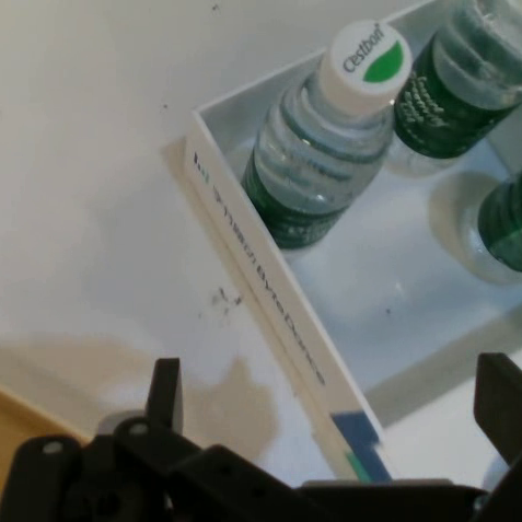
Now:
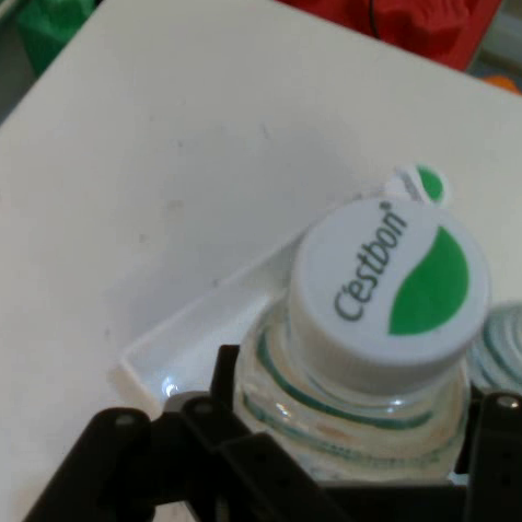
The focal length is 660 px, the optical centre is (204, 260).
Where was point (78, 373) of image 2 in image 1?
[130, 144]
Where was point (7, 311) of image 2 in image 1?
[59, 64]
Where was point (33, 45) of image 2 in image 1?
out of view
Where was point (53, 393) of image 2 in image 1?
[101, 159]
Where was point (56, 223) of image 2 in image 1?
out of view
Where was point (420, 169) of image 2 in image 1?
out of view
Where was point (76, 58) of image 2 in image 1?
out of view
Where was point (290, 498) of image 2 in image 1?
on the gripper
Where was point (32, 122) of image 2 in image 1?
out of view
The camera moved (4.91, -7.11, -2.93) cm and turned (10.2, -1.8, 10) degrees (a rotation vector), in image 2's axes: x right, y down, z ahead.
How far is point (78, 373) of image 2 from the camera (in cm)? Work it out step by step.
Match in image 1: (130, 144)
Lens distortion: small
With the camera's turn undone = (130, 144) rotated by (-10.2, 1.8, -10) degrees = (143, 275)
Shift in y = 275 − 373 = -98 px
Pixels from centre = 275 − 260 = 15 px
Depth = (focal length × move down − pixels from centre × move ahead) / shift = (660 × (-7.11) − 15 × (-2.93)) / (-98) = (-4692.6 − (-43.95)) / (-98) = -4648.65 / (-98) = 47.4 cm
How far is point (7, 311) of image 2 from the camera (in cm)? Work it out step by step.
Match in image 1: (59, 64)
Lens distortion: small
With the camera's turn undone = (59, 64) rotated by (-10.2, 1.8, -10) degrees = (64, 212)
Shift in y = 212 − 311 = -99 px
Pixels from centre = 212 − 260 = -48 px
Depth = (focal length × move down − pixels from centre × move ahead) / shift = (660 × (-7.11) − (-48) × (-2.93)) / (-99) = (-4692.6 − 140.64) / (-99) = -4833.24 / (-99) = 48.8 cm
